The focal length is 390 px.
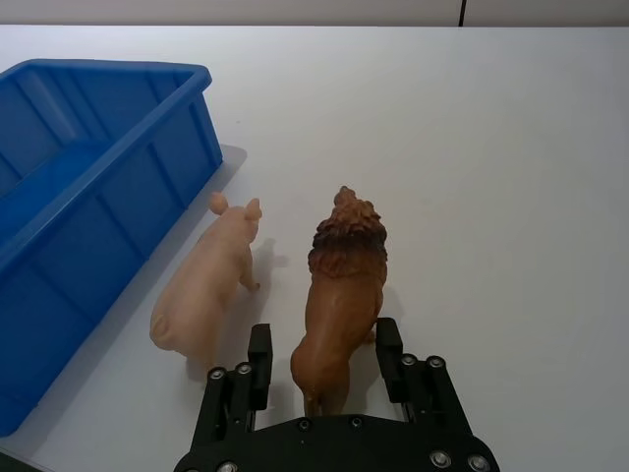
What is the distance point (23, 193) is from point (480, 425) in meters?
0.354

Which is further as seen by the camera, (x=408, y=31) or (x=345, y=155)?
(x=408, y=31)

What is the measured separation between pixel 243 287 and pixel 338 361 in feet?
0.318

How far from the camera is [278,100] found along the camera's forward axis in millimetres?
370

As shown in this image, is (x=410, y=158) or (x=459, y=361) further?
(x=410, y=158)

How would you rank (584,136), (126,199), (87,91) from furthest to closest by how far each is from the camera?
1. (87,91)
2. (584,136)
3. (126,199)

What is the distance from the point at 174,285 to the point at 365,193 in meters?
0.148

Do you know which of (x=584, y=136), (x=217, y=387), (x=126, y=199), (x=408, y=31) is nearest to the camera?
(x=217, y=387)

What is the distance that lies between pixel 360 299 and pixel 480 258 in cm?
10.5

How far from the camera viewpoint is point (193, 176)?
0.908 ft

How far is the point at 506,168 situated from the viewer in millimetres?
270

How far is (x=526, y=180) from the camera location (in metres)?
0.260

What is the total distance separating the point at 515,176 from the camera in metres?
0.264

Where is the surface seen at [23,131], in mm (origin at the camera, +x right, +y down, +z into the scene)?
(-235, -86, 312)

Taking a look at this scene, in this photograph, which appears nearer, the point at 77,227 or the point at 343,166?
the point at 77,227

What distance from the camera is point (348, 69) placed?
1.294 feet

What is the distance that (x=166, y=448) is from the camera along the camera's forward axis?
0.561 feet

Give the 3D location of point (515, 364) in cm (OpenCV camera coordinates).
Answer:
(9.5, 6.0, 18.0)

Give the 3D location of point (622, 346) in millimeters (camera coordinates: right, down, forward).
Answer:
(146, 52, 180)

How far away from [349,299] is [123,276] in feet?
0.488

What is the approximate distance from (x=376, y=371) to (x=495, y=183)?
0.159m

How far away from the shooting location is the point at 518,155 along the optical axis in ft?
0.912

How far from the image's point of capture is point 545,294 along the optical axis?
0.202m
